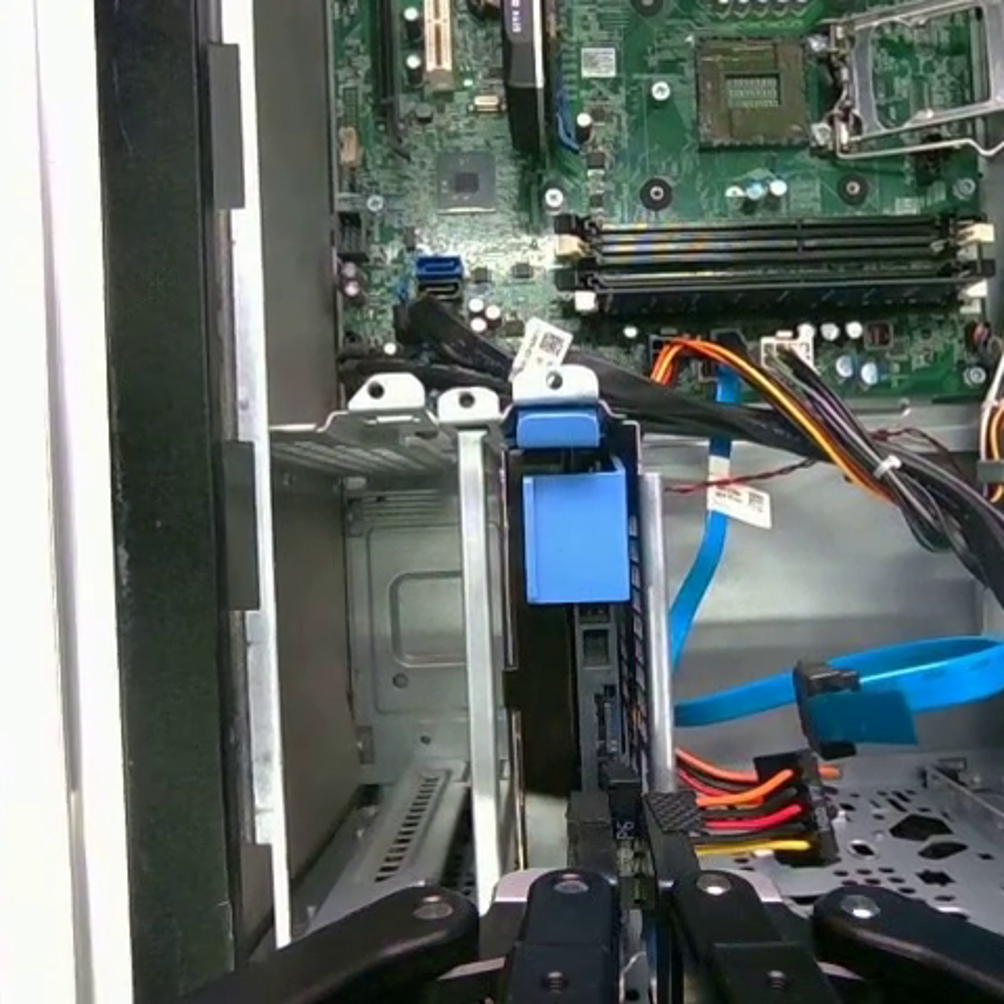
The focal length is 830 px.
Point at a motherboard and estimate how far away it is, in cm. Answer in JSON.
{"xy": [632, 176], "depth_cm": 31.4}
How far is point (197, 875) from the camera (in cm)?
15.0
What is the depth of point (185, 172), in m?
0.15
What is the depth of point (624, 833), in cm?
15.6
